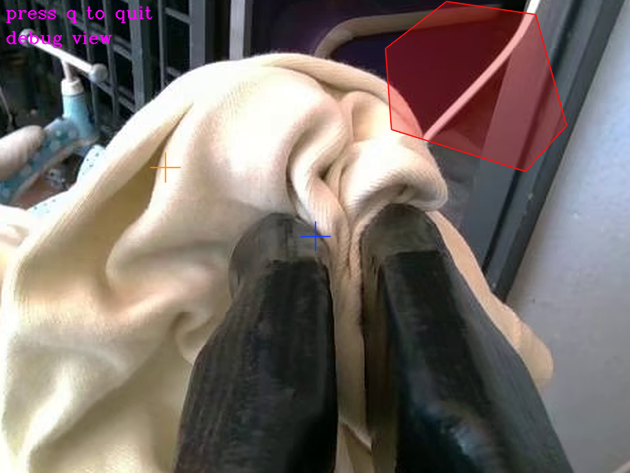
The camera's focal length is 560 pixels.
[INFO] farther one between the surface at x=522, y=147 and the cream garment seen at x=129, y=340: The surface at x=522, y=147
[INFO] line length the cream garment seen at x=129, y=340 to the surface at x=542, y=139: 64.8 centimeters
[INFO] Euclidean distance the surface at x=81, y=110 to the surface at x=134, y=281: 136.2 centimeters
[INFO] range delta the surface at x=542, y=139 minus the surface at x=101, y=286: 56.1 centimeters
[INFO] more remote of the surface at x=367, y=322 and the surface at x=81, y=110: The surface at x=81, y=110
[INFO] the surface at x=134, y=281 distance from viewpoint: 9.5 centimeters
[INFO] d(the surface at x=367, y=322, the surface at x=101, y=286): 4.6 centimeters
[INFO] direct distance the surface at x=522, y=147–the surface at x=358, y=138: 62.1 centimeters
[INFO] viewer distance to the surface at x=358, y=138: 10.0 centimeters
